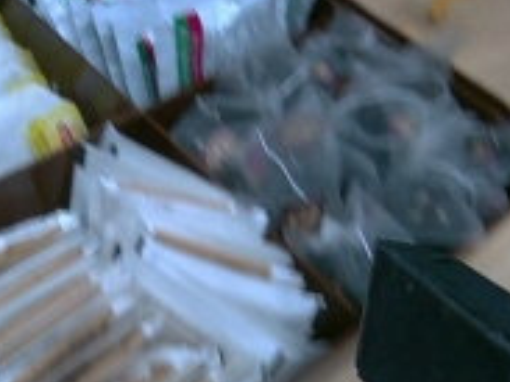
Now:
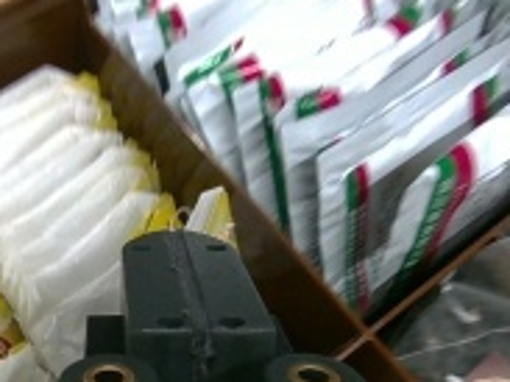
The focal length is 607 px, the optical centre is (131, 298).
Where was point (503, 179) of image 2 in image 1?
[232, 41]
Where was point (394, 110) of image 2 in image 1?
[162, 3]
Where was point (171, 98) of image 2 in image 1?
[37, 10]
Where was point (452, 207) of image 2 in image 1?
[198, 53]
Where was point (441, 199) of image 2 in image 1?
[185, 45]
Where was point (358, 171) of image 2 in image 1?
[141, 36]
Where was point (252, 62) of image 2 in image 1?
out of view
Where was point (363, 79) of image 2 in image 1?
out of view
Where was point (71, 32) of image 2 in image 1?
out of view
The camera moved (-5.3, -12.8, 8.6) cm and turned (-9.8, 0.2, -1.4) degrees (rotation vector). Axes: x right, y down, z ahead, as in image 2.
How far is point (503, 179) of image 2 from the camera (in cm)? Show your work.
Same point in image 1: (232, 41)
Lens distortion: small
Corrected for the turn = (232, 41) rotated by (9.8, -0.2, 1.4) degrees = (247, -89)
Shift in y = -89 - 179 = -268 px
Pixels from centre = -89 - 298 = -387 px
Depth = (focal length · move down - pixels from centre · move ahead) / shift = (607 · (-12.8) - (-387) · 8.6) / (-268) = (-7769.6 - (-3328.2)) / (-268) = -4441.4 / (-268) = 16.6 cm
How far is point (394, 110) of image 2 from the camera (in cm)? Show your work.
Same point in image 1: (162, 3)
Lens distortion: small
Corrected for the turn = (162, 3) rotated by (9.8, -0.2, 1.4) degrees = (172, -137)
Shift in y = -137 - 110 = -247 px
Pixels from centre = -137 - 298 = -435 px
Depth = (focal length · move down - pixels from centre · move ahead) / shift = (607 · (-12.8) - (-435) · 8.6) / (-247) = (-7769.6 - (-3741)) / (-247) = -4028.6 / (-247) = 16.3 cm
